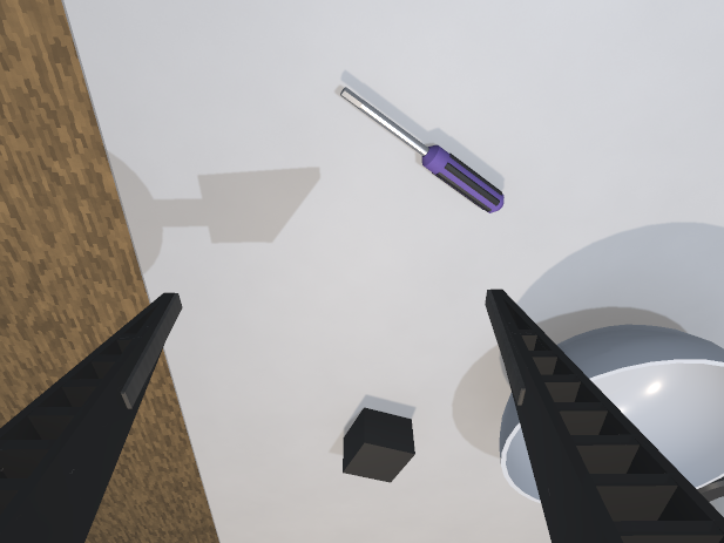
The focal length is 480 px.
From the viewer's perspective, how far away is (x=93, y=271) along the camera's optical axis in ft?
4.446

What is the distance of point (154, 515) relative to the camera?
2228 millimetres

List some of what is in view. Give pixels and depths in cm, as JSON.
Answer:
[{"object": "block", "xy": [378, 446], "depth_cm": 34.5}, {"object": "bowl", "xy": [653, 399], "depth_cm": 34.5}, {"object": "screwdriver", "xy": [438, 161], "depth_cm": 22.9}]

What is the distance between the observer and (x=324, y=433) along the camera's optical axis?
1.268ft

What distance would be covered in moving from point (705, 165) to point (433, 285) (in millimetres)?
153

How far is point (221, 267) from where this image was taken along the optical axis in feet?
0.929

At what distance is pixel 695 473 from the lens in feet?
1.067

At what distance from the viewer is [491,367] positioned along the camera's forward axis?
0.340 metres

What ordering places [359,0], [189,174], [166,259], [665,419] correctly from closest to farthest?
[359,0] < [189,174] < [166,259] < [665,419]

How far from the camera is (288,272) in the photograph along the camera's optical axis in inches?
11.25

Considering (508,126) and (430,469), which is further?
(430,469)

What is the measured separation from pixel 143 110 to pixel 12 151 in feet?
3.851

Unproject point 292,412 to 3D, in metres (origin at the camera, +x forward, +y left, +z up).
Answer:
(0.369, 0.052, -0.107)

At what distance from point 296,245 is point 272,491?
27.6 centimetres

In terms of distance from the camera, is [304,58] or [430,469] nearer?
[304,58]

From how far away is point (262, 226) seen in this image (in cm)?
26.6

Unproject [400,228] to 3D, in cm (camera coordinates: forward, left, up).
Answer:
(26.7, -2.1, 2.4)

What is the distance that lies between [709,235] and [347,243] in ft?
0.669
